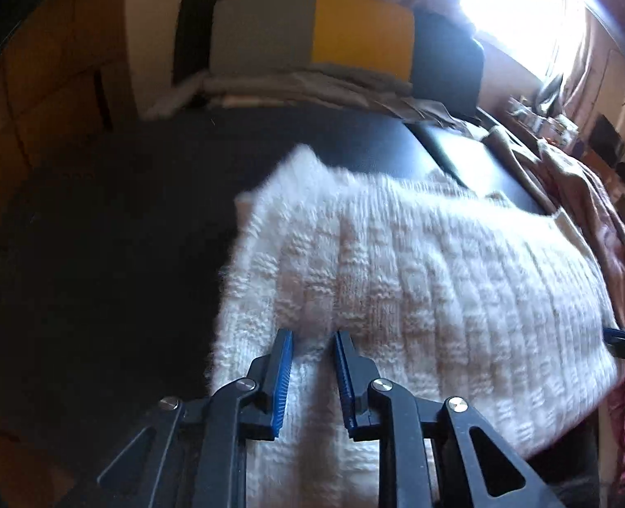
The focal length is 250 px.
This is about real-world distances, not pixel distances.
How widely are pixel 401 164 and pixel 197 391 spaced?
1.095 feet

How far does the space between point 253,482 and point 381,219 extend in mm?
179

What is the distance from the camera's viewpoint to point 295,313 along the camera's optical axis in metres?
0.132

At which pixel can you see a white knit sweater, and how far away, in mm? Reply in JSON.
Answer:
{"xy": [419, 279], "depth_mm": 145}

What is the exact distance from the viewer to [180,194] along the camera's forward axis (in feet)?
0.804

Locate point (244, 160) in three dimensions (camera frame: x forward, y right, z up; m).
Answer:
(0.293, -0.084, 0.117)

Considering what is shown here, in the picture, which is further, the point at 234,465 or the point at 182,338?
the point at 182,338

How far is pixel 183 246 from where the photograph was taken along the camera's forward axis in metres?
0.198

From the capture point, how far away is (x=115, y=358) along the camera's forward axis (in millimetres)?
128

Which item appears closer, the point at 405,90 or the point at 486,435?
the point at 486,435

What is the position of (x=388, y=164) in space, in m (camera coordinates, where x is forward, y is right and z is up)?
(0.306, 0.098, 0.117)

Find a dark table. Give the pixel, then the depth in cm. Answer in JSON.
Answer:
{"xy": [112, 229], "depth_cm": 20.8}

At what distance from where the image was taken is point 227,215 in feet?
0.737

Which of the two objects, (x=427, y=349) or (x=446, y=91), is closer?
(x=427, y=349)

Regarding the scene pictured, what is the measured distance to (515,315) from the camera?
13.0 cm

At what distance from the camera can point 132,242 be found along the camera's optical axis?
0.198m

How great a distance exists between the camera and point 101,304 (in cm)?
15.3

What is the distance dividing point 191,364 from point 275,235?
100 mm
